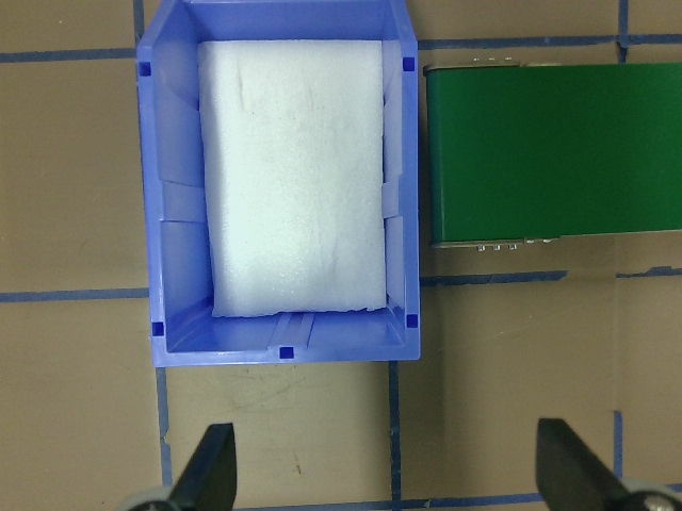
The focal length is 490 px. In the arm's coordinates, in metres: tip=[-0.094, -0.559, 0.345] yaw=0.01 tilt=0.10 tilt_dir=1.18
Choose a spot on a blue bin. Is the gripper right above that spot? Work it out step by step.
Blue bin: pixel (188, 338)
Going straight down, the gripper lands at: (347, 309)
Offset right in the image ≈ -0.134 m
Offset up in the image ≈ -0.011 m
Image right, in the arm's axes = (cos(yaw), sin(yaw)) = (cos(0.01), sin(0.01)) = (1.000, 0.010)
Image up, in the arm's axes = (-sin(yaw), cos(yaw)) = (-0.010, 1.000)
Move = offset right · image right + offset up · image up = -0.134 · (1.000, 0.010) + (-0.011) · (-0.010, 1.000) = (-0.134, -0.012) m
Target = tip + move = (-0.094, -0.559) + (-0.134, -0.012) = (-0.228, -0.571) m
Distance to move = √((-0.134)² + (-0.012)²) = 0.135 m
Lined up (within 0.02 m)? 0.135 ≥ 0.02, so no
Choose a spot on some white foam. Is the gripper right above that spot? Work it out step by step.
White foam: pixel (292, 109)
Going straight down, the gripper lands at: (347, 309)
Offset right in the image ≈ -0.048 m
Offset up in the image ≈ 0.191 m
Image right, in the arm's axes = (cos(yaw), sin(yaw)) = (cos(0.01), sin(0.01)) = (1.000, 0.010)
Image up, in the arm's axes = (-sin(yaw), cos(yaw)) = (-0.010, 1.000)
Move = offset right · image right + offset up · image up = -0.048 · (1.000, 0.010) + 0.191 · (-0.010, 1.000) = (-0.050, 0.191) m
Target = tip + move = (-0.094, -0.559) + (-0.050, 0.191) = (-0.144, -0.368) m
Distance to move = √((-0.050)² + 0.191²) = 0.197 m
Lined up (within 0.02 m)? 0.197 ≥ 0.02, so no
